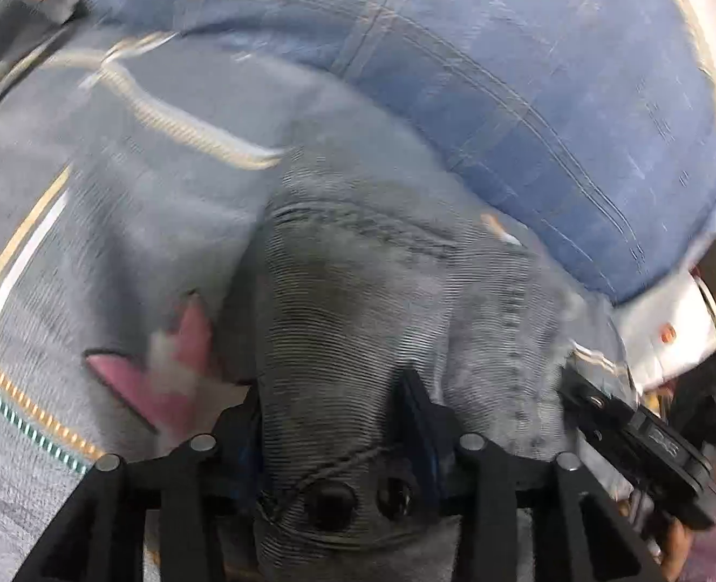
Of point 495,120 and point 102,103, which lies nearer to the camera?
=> point 102,103
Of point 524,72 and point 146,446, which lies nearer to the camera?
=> point 146,446
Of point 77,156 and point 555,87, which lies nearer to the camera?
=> point 77,156
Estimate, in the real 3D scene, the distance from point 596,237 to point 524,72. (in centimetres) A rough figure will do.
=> 29
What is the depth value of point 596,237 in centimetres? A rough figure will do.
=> 40
